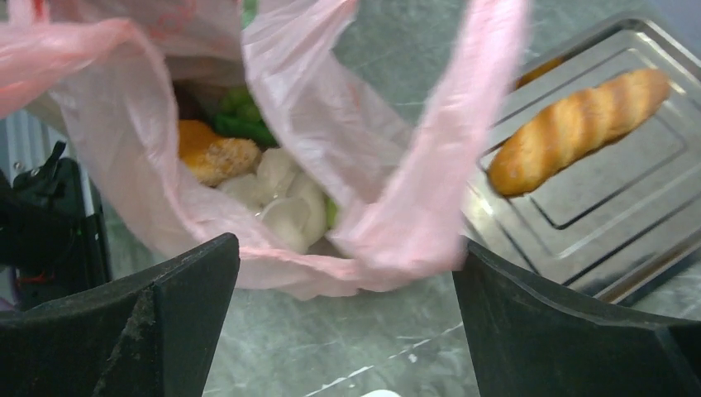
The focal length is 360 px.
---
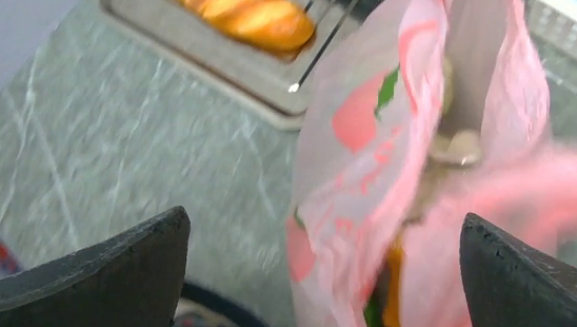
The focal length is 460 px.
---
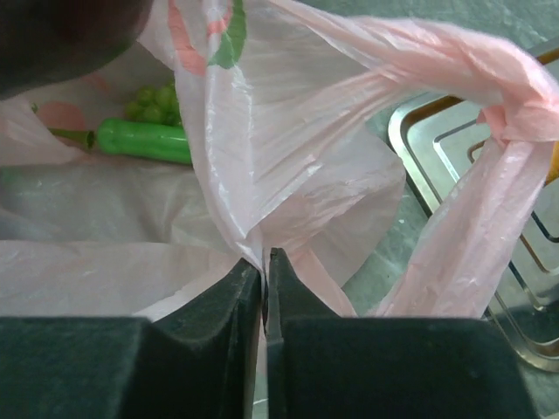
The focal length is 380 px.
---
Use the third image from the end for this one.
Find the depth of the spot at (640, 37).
approx. 42.6 cm

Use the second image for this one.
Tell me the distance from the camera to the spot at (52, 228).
approx. 54.9 cm

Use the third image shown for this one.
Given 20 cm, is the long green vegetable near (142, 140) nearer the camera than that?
nope

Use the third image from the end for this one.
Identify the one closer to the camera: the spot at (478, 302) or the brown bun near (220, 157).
the spot at (478, 302)

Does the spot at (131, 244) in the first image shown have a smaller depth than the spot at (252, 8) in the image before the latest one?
yep

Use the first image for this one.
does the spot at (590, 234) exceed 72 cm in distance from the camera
nope

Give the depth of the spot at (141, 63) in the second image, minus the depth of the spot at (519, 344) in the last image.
25.8 cm

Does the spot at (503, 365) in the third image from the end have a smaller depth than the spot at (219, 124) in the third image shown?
yep

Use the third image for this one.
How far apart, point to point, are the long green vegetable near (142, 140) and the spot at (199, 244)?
approx. 10.4 cm

